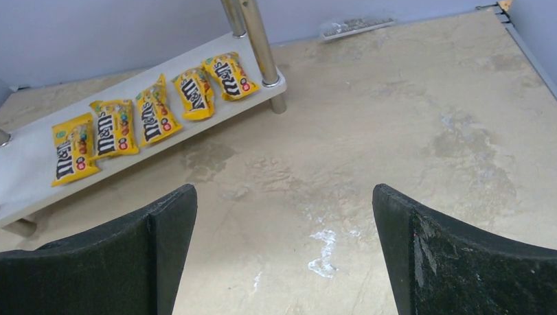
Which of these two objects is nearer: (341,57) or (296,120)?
(296,120)

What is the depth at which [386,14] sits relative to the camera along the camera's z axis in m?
0.599

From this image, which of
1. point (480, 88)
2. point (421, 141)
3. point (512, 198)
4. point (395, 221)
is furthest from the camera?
point (480, 88)

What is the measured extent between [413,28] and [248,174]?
425 mm

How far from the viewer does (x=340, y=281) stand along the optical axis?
346 millimetres

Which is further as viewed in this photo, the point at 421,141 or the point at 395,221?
the point at 421,141

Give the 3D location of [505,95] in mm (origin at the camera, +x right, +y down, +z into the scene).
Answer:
(344, -95, 437)

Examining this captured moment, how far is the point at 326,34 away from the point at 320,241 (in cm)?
41.2

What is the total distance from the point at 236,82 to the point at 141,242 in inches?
15.17

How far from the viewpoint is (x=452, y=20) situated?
555 millimetres

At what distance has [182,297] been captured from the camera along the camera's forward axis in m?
0.378

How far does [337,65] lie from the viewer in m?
0.554

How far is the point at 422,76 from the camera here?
1.621 ft

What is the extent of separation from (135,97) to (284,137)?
270 millimetres

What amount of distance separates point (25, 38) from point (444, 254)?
89.1 cm

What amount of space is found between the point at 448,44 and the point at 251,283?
1.697 feet

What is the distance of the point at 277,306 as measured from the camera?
0.347 metres

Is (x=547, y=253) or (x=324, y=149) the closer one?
(x=547, y=253)

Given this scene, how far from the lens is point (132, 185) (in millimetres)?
502

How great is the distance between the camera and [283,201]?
1.385ft

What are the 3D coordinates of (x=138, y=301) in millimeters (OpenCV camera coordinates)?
(-43, 44, 92)

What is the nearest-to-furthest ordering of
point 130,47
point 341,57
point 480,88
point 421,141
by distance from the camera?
point 421,141 < point 480,88 < point 341,57 < point 130,47

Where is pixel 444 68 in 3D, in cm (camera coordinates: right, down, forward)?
(27.9, -14.9, 49.2)
